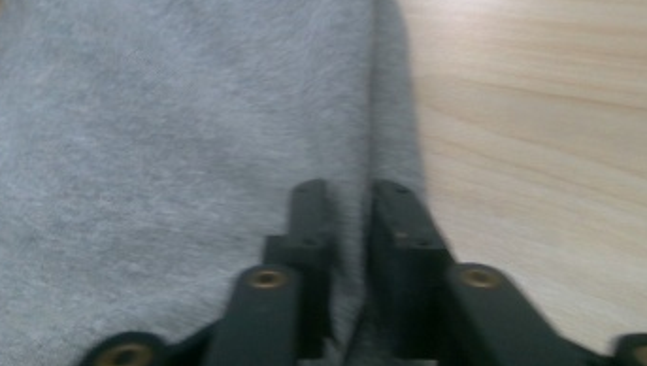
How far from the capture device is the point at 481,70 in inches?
6.06

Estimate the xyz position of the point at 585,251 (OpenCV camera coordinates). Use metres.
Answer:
(0.076, 0.020, 0.121)

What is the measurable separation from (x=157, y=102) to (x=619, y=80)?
18.0 centimetres

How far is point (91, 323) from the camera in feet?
0.447

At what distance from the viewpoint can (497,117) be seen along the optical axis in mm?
144

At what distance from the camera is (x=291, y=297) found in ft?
0.214

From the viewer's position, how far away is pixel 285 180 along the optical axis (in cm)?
14.9

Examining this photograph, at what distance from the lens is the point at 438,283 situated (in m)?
0.074

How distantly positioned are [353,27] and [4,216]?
0.558 ft

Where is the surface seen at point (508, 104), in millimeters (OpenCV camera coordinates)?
(65, -28, 146)

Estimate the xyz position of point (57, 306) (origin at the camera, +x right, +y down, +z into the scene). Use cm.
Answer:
(-9.8, 4.5, 14.7)

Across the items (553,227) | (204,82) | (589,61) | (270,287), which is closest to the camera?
(270,287)

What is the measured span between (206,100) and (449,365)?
145 mm

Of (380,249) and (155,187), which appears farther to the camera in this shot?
(155,187)

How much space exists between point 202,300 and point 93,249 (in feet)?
0.214

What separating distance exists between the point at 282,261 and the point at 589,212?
10.1 cm

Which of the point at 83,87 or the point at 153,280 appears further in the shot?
the point at 83,87

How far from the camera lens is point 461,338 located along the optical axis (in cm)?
6.3

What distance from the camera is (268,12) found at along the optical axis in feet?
0.628

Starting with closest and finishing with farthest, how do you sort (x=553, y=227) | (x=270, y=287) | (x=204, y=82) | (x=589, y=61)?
1. (x=270, y=287)
2. (x=553, y=227)
3. (x=589, y=61)
4. (x=204, y=82)

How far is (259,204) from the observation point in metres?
0.147

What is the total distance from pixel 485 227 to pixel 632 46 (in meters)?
0.087

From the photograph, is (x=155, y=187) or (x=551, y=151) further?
(x=155, y=187)
